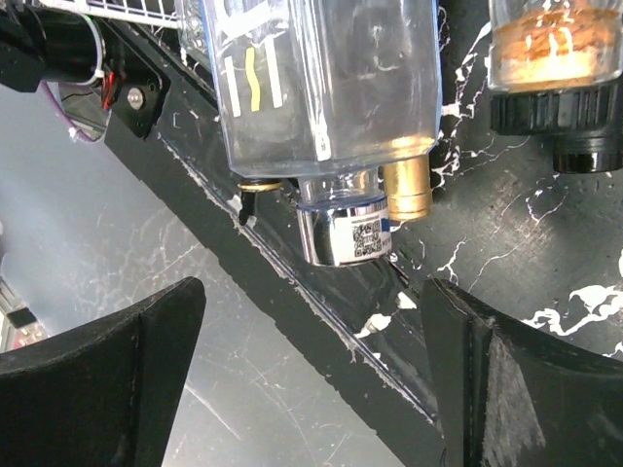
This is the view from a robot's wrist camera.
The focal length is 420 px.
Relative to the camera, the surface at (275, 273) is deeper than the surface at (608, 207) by 14.8 centimeters.
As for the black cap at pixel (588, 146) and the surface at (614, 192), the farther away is the surface at (614, 192).
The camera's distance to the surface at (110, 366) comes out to 8.6 centimeters.
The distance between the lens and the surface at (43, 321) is 65.8 centimeters.
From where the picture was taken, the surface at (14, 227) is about 63.0 centimeters away.
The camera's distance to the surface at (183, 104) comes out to 38.8 centimeters.
